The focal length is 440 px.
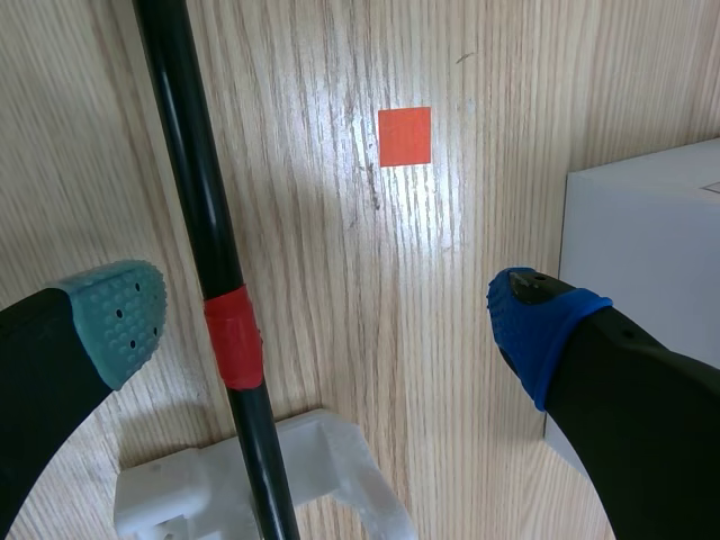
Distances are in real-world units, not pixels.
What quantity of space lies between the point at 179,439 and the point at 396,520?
0.265ft

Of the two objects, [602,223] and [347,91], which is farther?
[602,223]

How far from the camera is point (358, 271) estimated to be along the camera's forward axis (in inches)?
6.41

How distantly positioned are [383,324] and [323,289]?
0.102ft

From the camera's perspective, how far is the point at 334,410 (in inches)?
7.13

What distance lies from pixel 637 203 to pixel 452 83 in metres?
0.08

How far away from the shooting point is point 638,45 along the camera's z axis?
179 millimetres

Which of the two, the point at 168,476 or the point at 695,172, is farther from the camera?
the point at 695,172

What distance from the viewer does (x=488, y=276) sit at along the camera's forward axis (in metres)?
0.19

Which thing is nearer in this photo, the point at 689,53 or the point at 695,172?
the point at 695,172

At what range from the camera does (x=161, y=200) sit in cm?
12.7

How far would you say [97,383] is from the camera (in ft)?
0.30

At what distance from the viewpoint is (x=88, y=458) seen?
145 mm

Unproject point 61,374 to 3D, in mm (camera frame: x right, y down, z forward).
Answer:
(-58, 20, 83)

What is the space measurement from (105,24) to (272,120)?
0.155ft

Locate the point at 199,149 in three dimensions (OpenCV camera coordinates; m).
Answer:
(-0.041, -0.029, 0.108)

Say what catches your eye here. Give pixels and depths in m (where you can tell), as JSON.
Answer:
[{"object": "red band", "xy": [234, 339]}, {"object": "small white plastic stand", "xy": [326, 461], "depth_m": 0.165}, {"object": "white cardboard box", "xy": [641, 235], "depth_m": 0.160}]

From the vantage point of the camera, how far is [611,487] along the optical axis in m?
0.08
